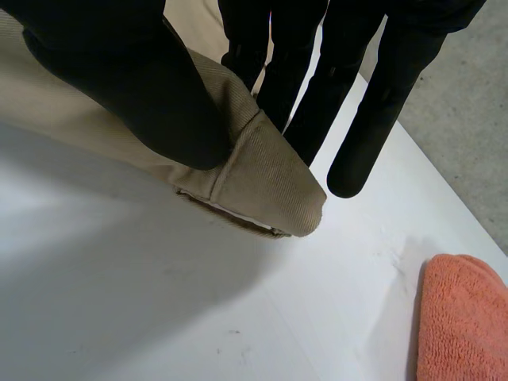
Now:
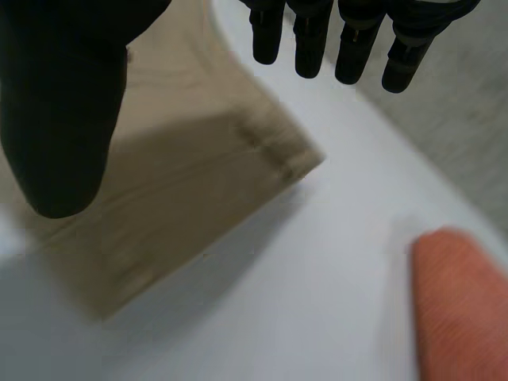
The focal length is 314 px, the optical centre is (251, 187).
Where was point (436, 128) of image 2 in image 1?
[472, 165]
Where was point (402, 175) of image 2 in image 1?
[427, 202]
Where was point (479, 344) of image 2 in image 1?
[476, 362]
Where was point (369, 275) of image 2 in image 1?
[374, 279]
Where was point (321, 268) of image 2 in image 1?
[327, 260]
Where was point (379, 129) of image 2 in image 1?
[411, 157]
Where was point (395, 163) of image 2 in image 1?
[422, 190]
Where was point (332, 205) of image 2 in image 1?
[348, 209]
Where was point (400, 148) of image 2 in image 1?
[430, 178]
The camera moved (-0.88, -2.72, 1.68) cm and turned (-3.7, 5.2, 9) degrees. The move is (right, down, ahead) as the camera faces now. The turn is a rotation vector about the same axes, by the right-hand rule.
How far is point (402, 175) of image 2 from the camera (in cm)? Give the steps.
Same point in image 1: (427, 202)
Lens distortion: small
Without the rotation = (427, 202) rotated by (3.7, -5.2, -9) degrees = (390, 157)
Disparity in y = 157 - 175 = -18 px
Pixels from centre = 157 - 187 = -30 px
Depth = (focal length * move down - pixels from centre * move ahead) / disparity = (314 * (-2.72) - (-30) * 1.68) / (-18) = (-854.08 - (-50.4)) / (-18) = -803.68 / (-18) = 44.6 cm
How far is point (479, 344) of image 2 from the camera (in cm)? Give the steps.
Same point in image 1: (476, 362)
Lens distortion: small
Without the rotation = (476, 362) rotated by (3.7, -5.2, -9) degrees = (450, 296)
Disparity in y = 296 - 344 = -48 px
Pixels from centre = 296 - 187 = 109 px
Depth = (focal length * move down - pixels from centre * move ahead) / disparity = (314 * (-2.72) - 109 * 1.68) / (-48) = (-854.08 - 183.12) / (-48) = -1037.2 / (-48) = 21.6 cm
